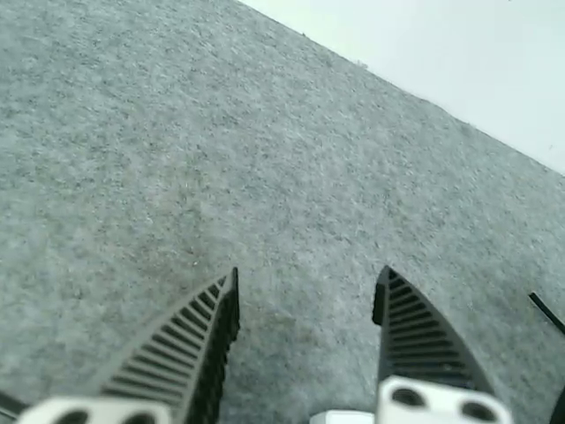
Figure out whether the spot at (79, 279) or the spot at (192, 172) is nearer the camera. the spot at (79, 279)
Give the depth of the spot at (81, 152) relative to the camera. 168 mm
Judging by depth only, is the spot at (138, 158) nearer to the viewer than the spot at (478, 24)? yes
